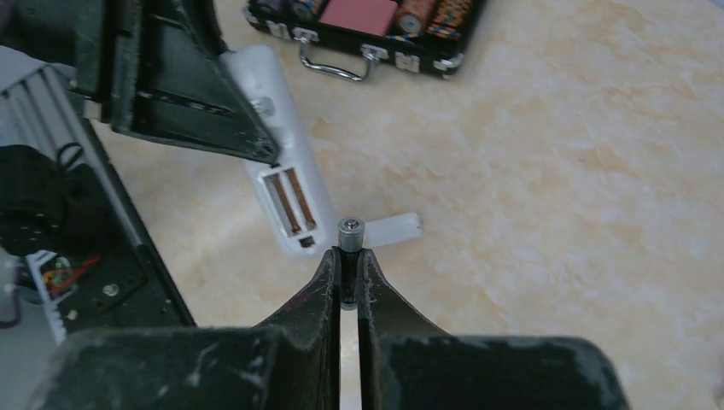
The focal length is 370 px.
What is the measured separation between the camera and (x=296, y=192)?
240mm

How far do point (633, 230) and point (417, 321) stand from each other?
1.268 ft

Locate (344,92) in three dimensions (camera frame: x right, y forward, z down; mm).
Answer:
(-22, 468, -146)

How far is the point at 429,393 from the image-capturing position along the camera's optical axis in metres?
0.03

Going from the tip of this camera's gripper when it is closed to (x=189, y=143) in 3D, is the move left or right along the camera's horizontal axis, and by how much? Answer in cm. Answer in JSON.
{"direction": "left", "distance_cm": 9.3}

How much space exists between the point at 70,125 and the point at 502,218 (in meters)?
0.58

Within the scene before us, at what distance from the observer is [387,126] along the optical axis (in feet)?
1.46

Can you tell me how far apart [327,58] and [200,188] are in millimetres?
234

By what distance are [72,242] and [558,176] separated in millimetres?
528

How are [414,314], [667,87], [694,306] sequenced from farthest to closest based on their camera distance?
[667,87] > [694,306] > [414,314]

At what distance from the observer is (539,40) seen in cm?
45.4

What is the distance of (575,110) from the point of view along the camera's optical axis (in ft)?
1.37

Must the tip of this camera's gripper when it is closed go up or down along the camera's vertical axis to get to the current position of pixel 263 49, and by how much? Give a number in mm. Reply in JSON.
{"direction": "up", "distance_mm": 114}

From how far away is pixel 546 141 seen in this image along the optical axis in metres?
0.41

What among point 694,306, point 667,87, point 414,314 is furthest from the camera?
point 667,87

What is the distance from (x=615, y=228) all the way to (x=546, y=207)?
6.8 cm

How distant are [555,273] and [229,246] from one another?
0.35 m

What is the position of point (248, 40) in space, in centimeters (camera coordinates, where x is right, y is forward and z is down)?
(-16.2, 52.0, -23.6)

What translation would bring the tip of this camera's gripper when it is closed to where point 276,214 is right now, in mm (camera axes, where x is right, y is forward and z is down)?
(-53, 95, -16)

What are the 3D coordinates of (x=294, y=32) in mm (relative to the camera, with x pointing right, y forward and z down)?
(-87, 469, -223)

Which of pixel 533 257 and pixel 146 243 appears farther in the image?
pixel 146 243

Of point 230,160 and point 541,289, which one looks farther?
point 230,160

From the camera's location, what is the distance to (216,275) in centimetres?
41.1

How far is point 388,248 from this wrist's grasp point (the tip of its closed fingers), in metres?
0.25

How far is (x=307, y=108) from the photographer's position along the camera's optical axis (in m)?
0.47

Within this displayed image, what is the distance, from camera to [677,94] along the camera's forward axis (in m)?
0.41

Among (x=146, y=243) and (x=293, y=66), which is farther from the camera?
(x=293, y=66)
